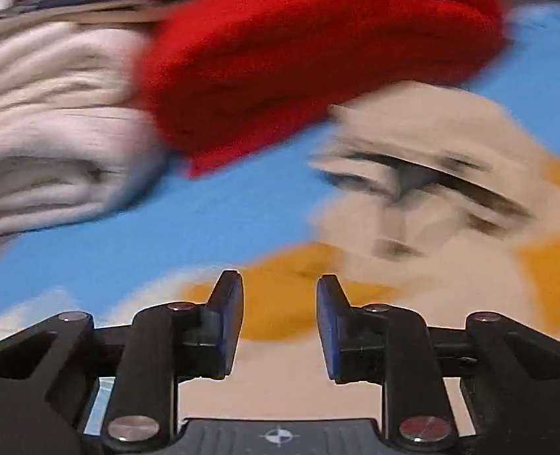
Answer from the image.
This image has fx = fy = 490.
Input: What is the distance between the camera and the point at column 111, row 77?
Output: Around 813 mm
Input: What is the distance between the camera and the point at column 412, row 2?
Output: Around 619 mm
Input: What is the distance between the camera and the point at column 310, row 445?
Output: Around 59 mm
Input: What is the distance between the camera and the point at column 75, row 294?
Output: Around 717 mm
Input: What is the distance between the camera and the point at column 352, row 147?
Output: Around 611 mm
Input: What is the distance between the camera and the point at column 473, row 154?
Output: Around 457 mm
